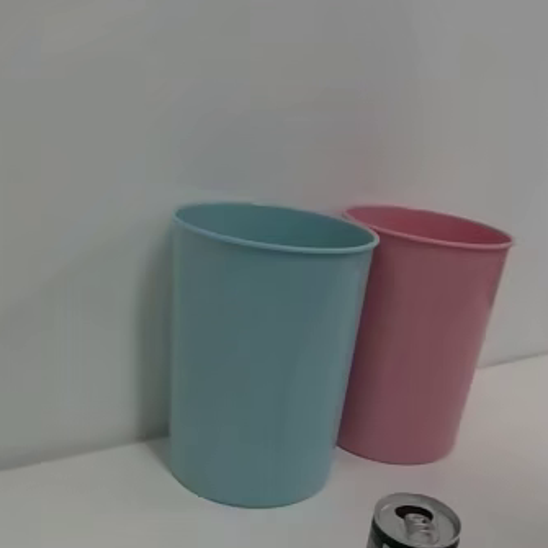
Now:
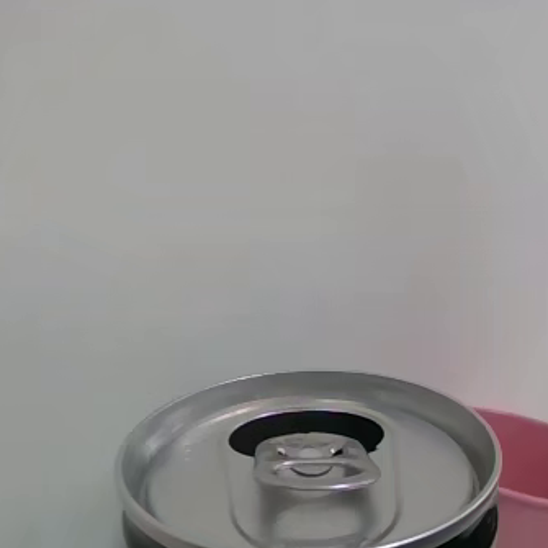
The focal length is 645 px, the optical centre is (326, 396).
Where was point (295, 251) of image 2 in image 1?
[258, 63]
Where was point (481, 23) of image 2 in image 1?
out of view
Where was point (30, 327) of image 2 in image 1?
[80, 106]
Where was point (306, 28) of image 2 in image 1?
out of view
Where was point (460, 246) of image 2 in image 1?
[387, 67]
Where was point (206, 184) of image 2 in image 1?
[192, 7]
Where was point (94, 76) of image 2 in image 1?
out of view
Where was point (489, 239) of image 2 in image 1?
[412, 64]
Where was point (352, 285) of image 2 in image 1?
[302, 93]
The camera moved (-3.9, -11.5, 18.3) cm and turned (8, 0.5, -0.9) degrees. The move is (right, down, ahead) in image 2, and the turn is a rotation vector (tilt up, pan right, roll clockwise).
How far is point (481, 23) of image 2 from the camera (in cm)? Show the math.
Match in image 1: out of view, so can't triangulate
Depth ≈ 40.7 cm
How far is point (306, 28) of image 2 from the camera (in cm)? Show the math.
Match in image 1: out of view, so can't triangulate
Depth ≈ 33.9 cm
